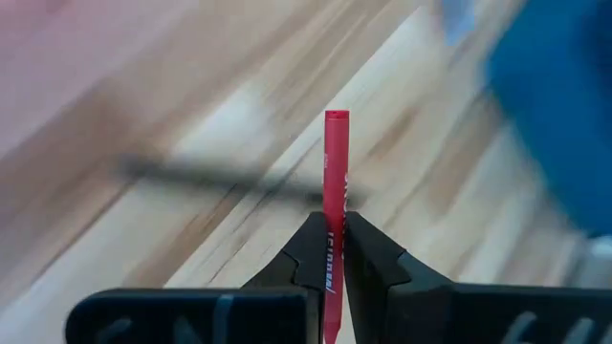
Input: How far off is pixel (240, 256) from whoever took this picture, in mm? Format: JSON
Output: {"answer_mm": 173}
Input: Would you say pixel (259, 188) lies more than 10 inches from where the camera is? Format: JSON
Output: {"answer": false}
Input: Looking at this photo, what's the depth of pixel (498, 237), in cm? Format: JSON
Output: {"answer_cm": 27.0}
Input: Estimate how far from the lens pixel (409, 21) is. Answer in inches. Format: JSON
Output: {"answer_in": 8.8}
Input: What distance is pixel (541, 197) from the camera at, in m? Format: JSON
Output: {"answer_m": 0.298}
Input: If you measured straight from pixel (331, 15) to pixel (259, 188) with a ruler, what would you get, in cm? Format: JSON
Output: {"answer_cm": 11.8}
